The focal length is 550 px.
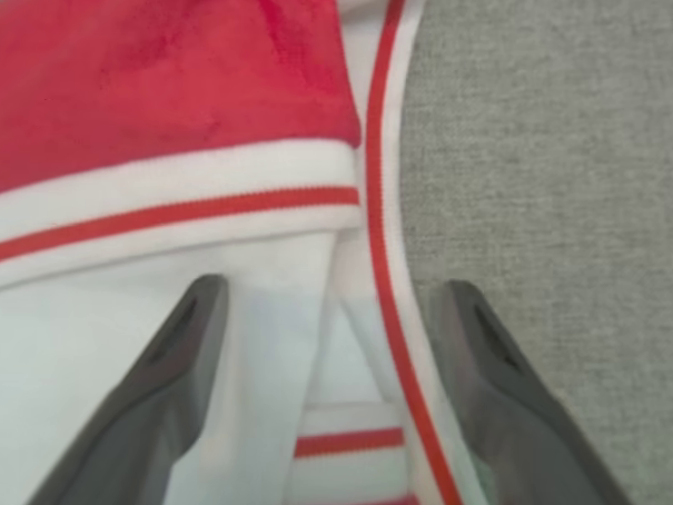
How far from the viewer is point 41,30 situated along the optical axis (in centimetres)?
12.1

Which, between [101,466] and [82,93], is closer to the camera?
[101,466]

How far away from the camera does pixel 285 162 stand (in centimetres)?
10.7

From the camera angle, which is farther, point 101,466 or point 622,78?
point 622,78

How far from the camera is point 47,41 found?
0.393 ft

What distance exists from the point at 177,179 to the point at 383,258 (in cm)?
4.4

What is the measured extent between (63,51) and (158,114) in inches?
1.04

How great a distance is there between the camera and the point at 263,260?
0.109m

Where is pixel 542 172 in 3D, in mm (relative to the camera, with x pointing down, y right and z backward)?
(-17, 44, -116)

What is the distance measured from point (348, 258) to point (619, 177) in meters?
0.060

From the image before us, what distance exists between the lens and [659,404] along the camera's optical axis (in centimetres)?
10.8

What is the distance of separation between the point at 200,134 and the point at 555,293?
0.259 feet

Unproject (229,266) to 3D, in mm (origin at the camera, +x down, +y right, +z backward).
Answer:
(3, -22, -110)

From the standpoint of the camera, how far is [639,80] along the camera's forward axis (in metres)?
0.119

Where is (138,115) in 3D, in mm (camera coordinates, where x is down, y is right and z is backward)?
(-28, -41, -112)

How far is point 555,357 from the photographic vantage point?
0.360 feet

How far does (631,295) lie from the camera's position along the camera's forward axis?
0.111 m

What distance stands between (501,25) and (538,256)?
5.3 cm

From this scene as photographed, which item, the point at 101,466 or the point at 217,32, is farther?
the point at 217,32

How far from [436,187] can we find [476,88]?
24 mm

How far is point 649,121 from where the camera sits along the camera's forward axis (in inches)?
4.62
